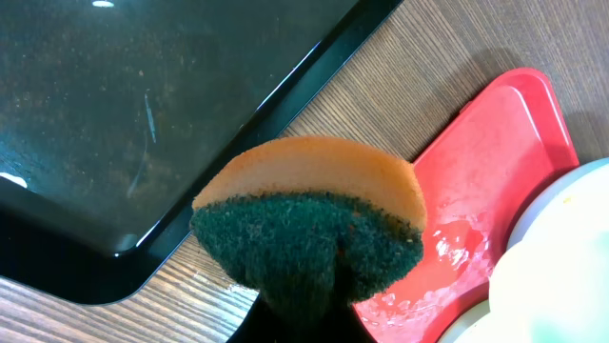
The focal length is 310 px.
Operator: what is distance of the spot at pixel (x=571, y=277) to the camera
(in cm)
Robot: Approximately 35.1 centimeters.
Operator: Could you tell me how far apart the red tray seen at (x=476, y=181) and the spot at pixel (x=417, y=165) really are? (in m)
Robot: Around 0.074 meters.
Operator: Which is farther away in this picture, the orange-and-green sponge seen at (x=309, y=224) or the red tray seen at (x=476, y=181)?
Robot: The red tray is more distant.
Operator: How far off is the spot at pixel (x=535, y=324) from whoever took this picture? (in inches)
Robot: Close to 14.1 inches.
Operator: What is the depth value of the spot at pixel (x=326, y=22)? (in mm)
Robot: I'd say 191 millimeters.
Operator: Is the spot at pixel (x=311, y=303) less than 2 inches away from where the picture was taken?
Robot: no
